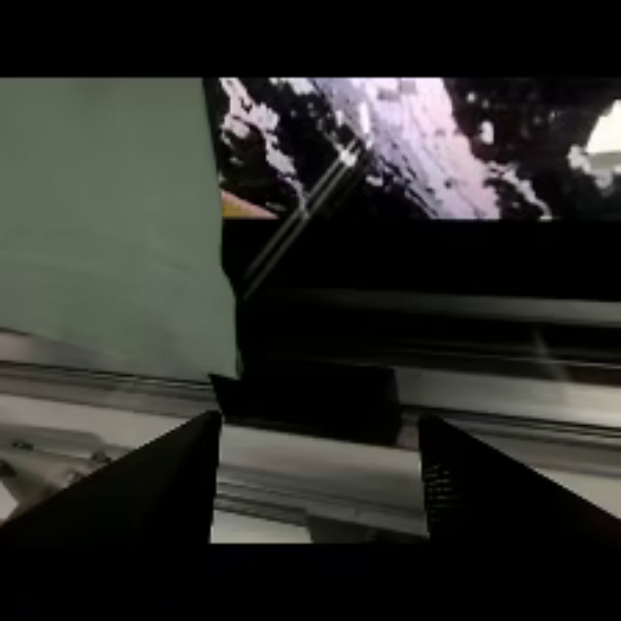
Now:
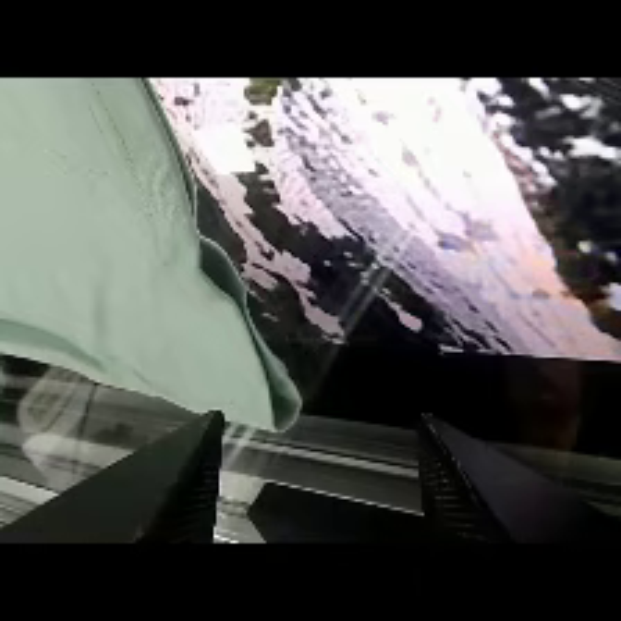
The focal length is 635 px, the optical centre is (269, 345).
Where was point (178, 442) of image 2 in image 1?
on the gripper
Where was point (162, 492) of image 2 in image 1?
on the gripper
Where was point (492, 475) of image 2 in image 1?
on the gripper
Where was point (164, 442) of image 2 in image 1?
on the gripper
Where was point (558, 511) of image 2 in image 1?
on the gripper
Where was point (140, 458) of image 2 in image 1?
on the gripper
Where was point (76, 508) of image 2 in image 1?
on the gripper
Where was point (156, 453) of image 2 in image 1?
on the gripper
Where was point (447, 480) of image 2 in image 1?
on the gripper
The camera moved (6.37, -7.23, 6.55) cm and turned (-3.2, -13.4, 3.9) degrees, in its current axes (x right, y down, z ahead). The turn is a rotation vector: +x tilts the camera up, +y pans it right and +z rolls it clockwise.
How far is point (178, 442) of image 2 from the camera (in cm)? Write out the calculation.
Match in image 1: it moves with the camera, so can't triangulate
Depth ≈ 15.0 cm
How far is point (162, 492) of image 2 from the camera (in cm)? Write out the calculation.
Match in image 1: it moves with the camera, so can't triangulate
Depth ≈ 13.1 cm
